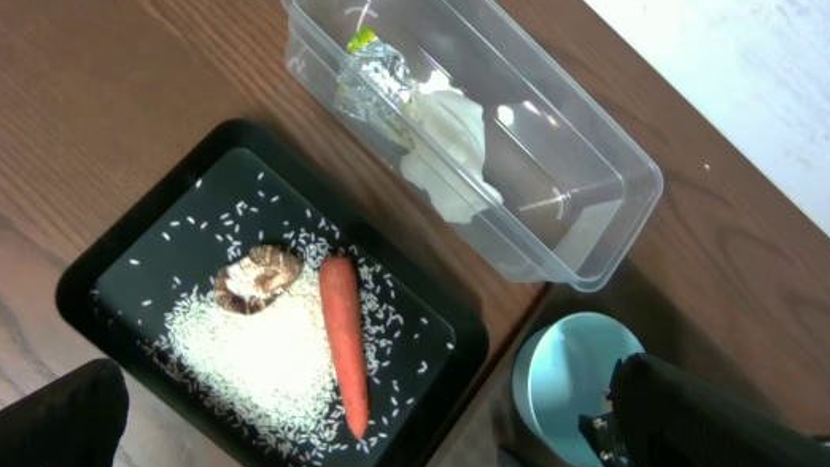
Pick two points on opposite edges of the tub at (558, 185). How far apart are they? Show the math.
Actual size ≈ 15.2 cm
Edge pixels: (401, 177), (533, 42)
Size in the image = √((533 − 401)² + (177 − 42)²) = 189 px
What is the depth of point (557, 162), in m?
0.481
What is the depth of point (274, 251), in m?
0.385
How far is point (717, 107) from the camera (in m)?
0.561
